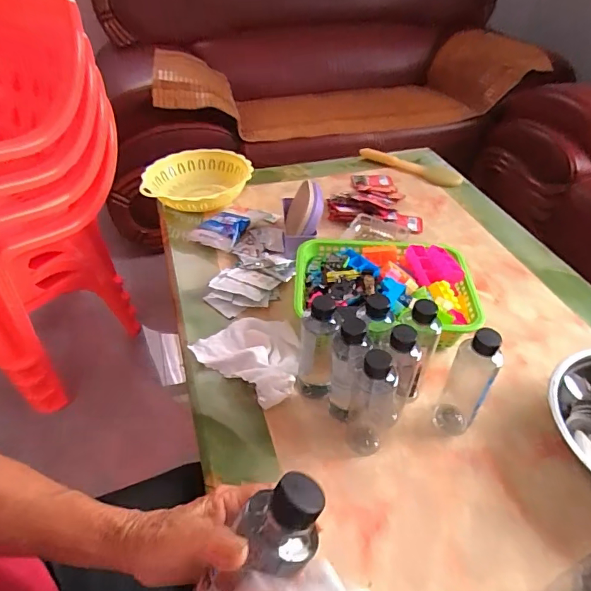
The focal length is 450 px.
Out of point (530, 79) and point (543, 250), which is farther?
point (530, 79)

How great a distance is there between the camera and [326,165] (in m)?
1.225

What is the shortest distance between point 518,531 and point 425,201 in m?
0.764

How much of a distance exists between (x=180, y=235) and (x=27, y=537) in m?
0.793

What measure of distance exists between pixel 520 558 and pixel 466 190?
85.9cm

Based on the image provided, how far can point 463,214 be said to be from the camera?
1.062 meters

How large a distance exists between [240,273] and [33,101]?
2.277 ft

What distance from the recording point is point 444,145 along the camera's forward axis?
66.59 inches

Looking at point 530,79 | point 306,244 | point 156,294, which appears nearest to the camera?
point 306,244

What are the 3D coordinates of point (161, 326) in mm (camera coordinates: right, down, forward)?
(-405, 92, 1369)

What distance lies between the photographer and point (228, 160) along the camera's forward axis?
1123 millimetres

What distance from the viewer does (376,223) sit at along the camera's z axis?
99.6 centimetres

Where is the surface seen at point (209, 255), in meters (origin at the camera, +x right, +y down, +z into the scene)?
(-0.182, -0.084, 0.956)

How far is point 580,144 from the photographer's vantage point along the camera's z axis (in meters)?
1.456

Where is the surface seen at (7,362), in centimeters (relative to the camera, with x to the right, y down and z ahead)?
(-67.1, 15.5, 105.9)

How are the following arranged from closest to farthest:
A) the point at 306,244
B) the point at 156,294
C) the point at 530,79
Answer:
the point at 306,244 → the point at 156,294 → the point at 530,79

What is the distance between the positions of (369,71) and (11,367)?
183.1cm

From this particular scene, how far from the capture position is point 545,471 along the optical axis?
0.597 meters

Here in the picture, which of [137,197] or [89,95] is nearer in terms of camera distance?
[89,95]

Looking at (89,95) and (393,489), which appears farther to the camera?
(89,95)

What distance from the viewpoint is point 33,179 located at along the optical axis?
0.927 m

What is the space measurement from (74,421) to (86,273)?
464 millimetres

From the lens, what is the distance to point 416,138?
65.81 inches
